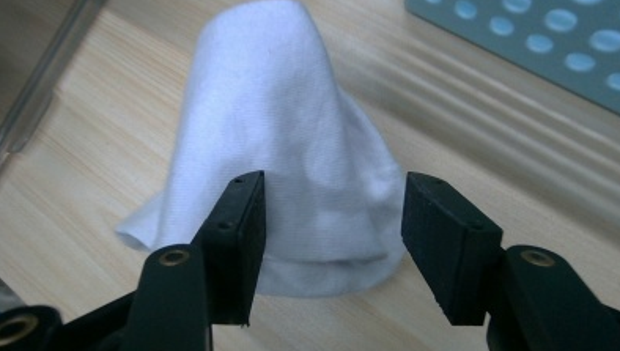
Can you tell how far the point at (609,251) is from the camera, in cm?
13.3 centimetres

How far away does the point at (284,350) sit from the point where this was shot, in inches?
6.0 inches

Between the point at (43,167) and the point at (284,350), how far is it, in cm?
16.8 centimetres

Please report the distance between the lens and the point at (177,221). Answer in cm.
9.8 centimetres

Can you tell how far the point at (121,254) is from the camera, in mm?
175 millimetres

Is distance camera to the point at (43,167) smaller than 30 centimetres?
yes

